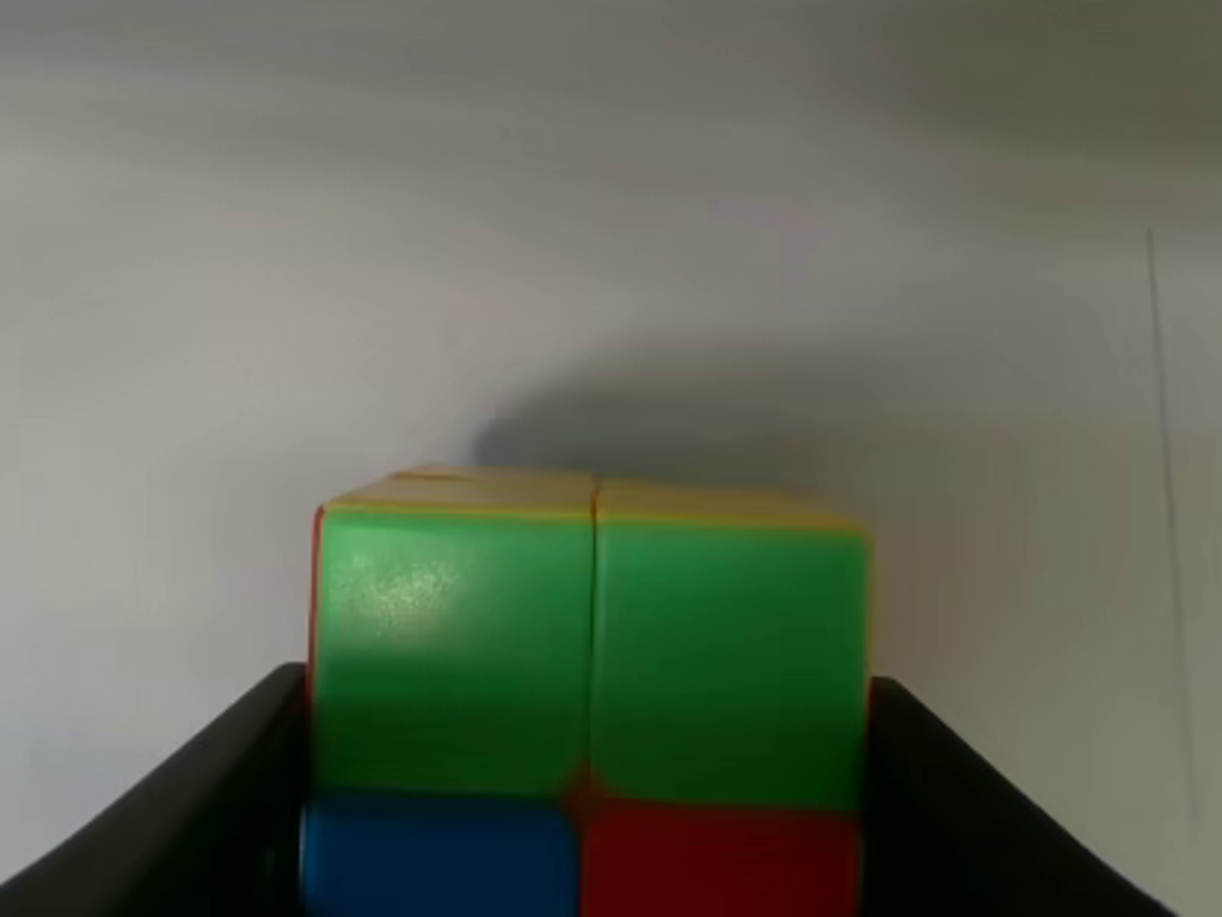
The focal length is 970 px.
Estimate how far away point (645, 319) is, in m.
0.181
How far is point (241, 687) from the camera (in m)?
0.162
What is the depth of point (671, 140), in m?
0.190
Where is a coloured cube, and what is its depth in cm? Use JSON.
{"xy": [731, 565], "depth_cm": 8.7}
